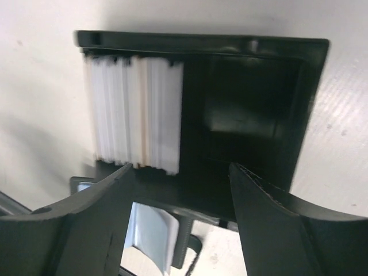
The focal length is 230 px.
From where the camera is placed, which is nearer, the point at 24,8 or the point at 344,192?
the point at 344,192

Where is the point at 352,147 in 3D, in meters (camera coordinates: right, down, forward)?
(0.141, 0.005, 0.177)

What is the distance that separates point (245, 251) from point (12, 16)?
0.33m

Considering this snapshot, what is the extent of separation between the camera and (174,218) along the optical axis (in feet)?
0.83

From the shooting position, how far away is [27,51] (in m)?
0.26

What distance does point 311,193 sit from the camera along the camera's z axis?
0.20m

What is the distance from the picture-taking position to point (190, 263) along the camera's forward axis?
11.70 inches

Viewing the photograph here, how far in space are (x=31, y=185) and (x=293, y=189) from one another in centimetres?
37.3

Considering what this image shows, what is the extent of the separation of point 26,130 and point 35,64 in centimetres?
10.0

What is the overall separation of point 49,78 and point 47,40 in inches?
1.67

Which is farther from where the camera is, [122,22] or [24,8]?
[24,8]

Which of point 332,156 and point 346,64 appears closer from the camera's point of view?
point 346,64

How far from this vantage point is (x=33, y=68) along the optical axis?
10.48 inches

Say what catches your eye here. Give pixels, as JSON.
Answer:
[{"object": "black box", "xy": [253, 103]}]

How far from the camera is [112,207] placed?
101mm

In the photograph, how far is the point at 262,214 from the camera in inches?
3.39

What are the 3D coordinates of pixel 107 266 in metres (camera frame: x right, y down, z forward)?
(-0.031, 0.054, 0.095)

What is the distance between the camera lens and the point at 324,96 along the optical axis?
171 millimetres
